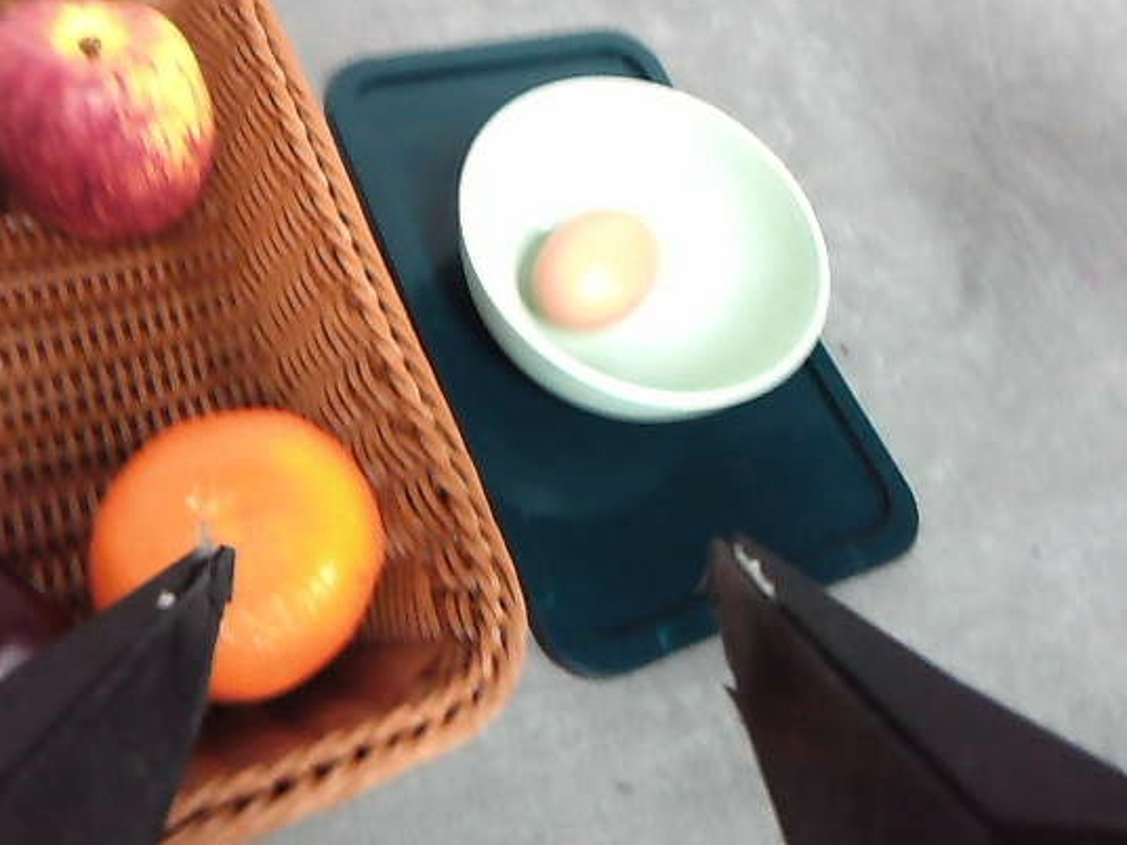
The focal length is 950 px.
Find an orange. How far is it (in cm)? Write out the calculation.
Location: (259, 482)
Edge pixels: (132, 456), (352, 631)
Apparent size = √((352 − 132)² + (631 − 456)²) = 281 px
True size ≈ 7.5 cm
Distance = focal length × true size ÷ apparent size = 950 × 7.5 ÷ 281 = 25.4 cm
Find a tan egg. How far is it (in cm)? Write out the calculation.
Location: (596, 265)
Edge pixels: (533, 270), (657, 270)
Apparent size = 657 − 533 = 124 px
True size ≈ 4.9 cm
Distance = focal length × true size ÷ apparent size = 950 × 4.9 ÷ 124 = 37.5 cm
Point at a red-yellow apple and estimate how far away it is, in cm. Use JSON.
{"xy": [91, 89], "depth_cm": 28.4}
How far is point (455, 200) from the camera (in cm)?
40.2
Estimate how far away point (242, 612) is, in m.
0.237
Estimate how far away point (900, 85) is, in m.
0.510
